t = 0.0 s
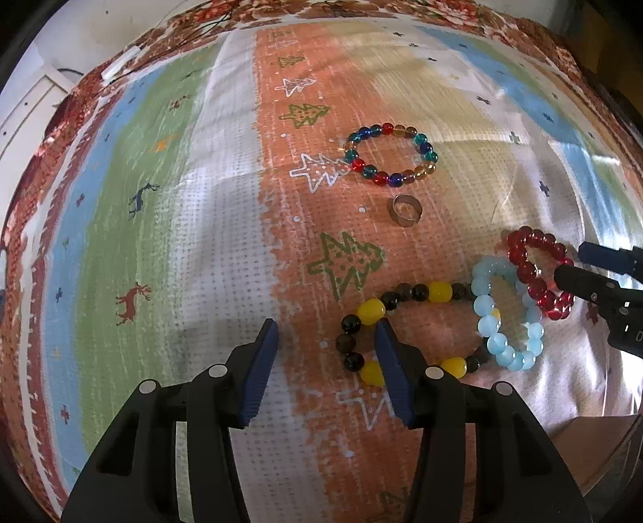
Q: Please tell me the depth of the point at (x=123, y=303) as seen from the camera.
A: 12.5 cm
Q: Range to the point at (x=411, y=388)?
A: 7.0 cm
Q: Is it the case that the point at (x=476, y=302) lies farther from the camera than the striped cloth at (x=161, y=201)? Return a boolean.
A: false
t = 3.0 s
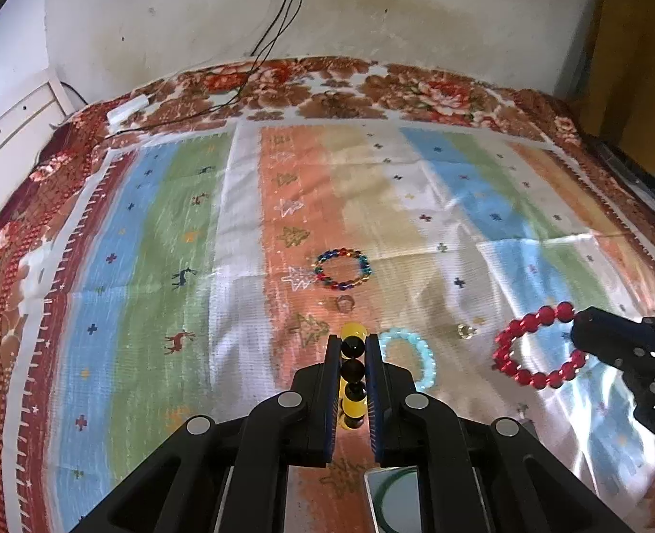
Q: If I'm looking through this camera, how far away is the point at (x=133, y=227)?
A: 38.6 cm
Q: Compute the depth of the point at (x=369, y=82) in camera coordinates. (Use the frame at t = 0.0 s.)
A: 19.7 cm
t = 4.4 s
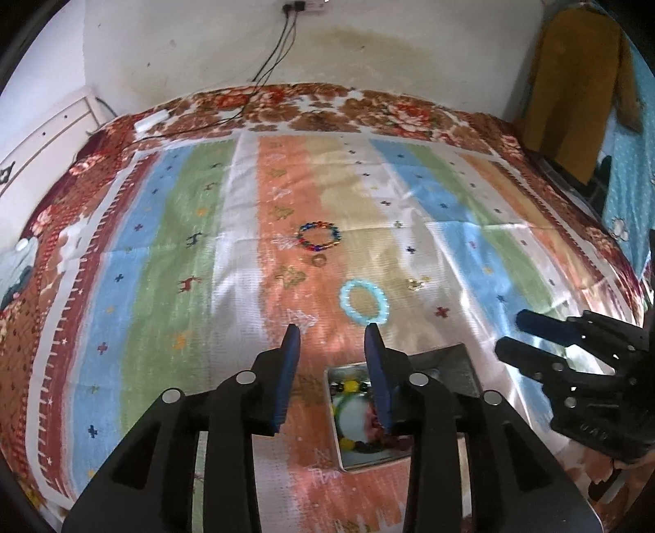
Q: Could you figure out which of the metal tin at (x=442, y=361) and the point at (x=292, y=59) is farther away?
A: the point at (x=292, y=59)
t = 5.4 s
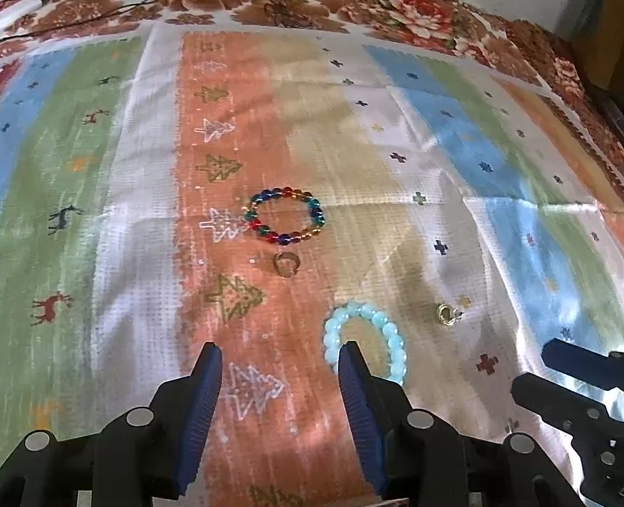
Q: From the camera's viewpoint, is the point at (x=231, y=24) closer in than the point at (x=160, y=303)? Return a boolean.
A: false
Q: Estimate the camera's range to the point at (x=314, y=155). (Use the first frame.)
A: 16.3 cm
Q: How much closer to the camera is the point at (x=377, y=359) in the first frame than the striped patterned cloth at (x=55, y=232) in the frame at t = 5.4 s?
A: 12.7 cm
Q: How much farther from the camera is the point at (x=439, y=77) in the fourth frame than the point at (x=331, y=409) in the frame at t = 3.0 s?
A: 49.4 cm
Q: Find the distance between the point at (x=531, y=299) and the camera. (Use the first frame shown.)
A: 11.7 cm
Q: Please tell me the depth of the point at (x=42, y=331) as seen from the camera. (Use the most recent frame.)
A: 19.4 cm
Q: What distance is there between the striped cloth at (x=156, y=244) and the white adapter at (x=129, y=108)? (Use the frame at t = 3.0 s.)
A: 66.2 cm
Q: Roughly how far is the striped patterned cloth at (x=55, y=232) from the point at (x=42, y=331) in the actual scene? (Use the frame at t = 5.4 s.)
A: 9.1 cm
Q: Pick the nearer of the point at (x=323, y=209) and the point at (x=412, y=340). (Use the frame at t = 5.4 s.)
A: the point at (x=412, y=340)
